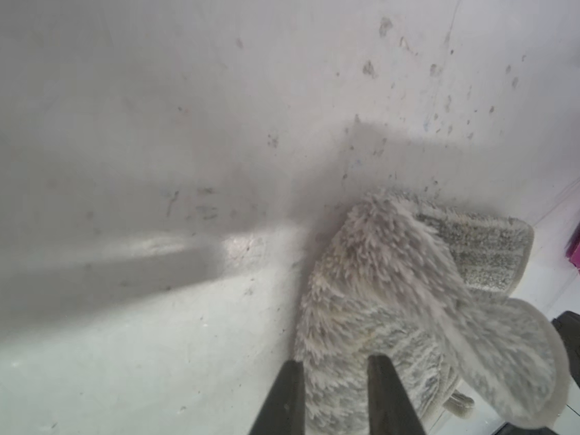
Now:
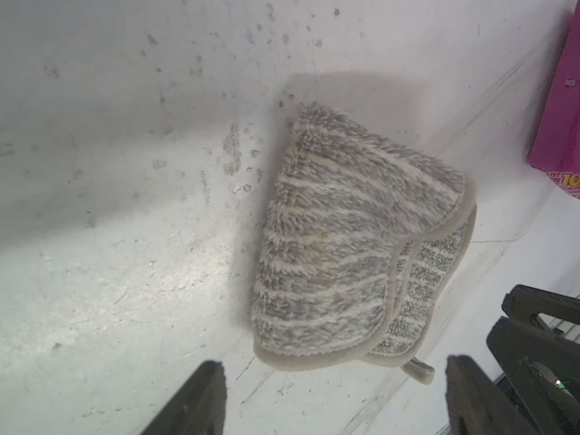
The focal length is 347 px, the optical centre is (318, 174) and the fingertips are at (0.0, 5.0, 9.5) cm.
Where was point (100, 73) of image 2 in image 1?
[308, 146]
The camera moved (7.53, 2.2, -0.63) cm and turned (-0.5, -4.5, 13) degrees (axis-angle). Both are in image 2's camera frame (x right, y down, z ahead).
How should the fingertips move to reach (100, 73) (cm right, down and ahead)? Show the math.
Same point in image 1: (308, 146)
Lens distortion: small
Corrected for the turn = (308, 146) rotated by (0.5, 4.5, -13) degrees = (329, 143)
Disparity in x = 329 - 100 = 229 px
Pixels from centre = 329 - 318 = 11 px
Depth = (focal length * move right - pixels from centre * move ahead) / disparity = (347 * 7.53 - 11 * (-0.63)) / 229 = (2612.91 - (-6.93)) / 229 = 2619.84 / 229 = 11.4 cm
Right of the camera ~ -7.2 cm
Down from the camera ~ -3.1 cm
Offset = (right, down, depth) - fingertips = (-7.2, -3.1, 11.4) - (0.0, 5.0, 9.5) = (-7.2, -8.1, 1.9) cm
Between the fingers? no
